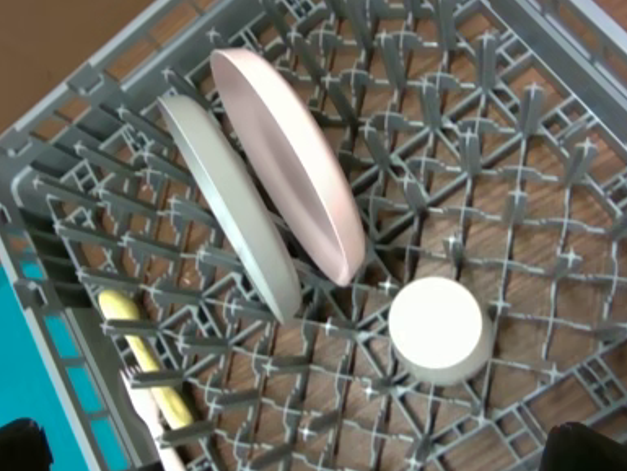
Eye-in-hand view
Of point x=52, y=326 and point x=517, y=222, nearest the camera position is point x=517, y=222.
Of point x=210, y=134 and point x=346, y=139, nearest the camera position is point x=210, y=134.
The camera depth at point x=385, y=15 is 19.6 inches.
